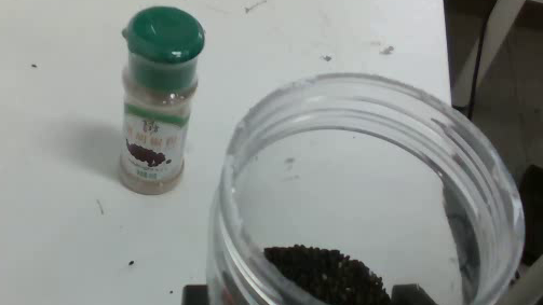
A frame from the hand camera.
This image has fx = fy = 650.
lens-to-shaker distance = 32 centimeters
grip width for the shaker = 3 centimeters
